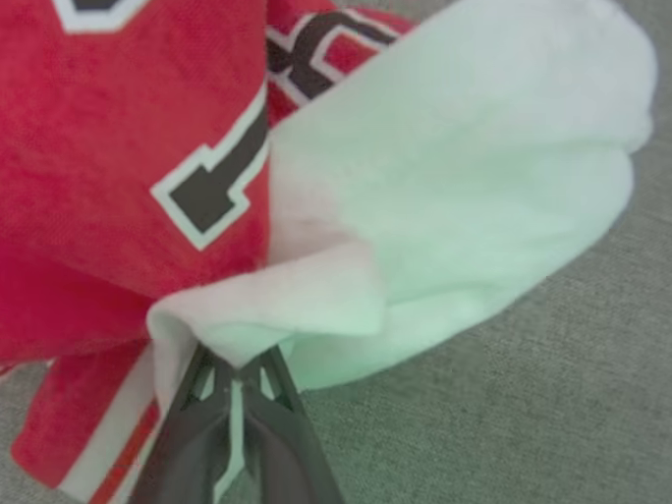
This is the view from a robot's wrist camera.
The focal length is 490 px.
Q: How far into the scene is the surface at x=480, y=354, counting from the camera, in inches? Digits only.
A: 5.0
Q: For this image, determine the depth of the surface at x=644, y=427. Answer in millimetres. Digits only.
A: 136
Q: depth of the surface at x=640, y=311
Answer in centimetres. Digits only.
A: 13.9
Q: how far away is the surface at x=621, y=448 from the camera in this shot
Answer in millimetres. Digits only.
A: 134
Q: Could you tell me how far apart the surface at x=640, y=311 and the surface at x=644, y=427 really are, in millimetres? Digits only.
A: 29
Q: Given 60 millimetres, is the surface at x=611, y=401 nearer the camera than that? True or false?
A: False
